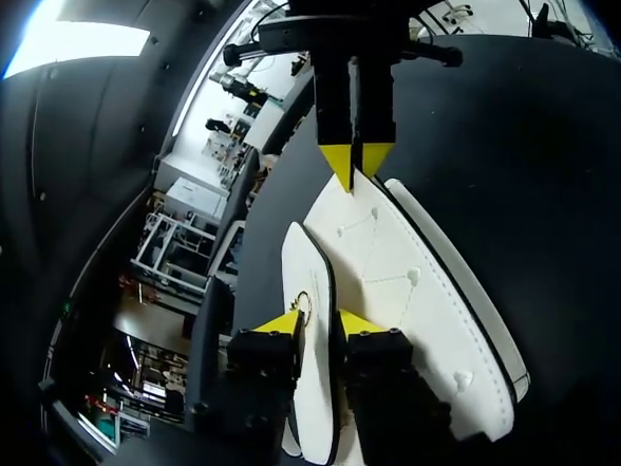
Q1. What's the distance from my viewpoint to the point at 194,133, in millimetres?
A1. 4930 mm

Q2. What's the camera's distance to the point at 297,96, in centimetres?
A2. 126.5 cm

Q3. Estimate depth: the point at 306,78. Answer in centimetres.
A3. 133.0 cm

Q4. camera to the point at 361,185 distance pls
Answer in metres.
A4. 0.143 m

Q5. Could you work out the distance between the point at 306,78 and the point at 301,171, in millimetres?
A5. 1304 mm

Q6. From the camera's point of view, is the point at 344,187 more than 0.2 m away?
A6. no

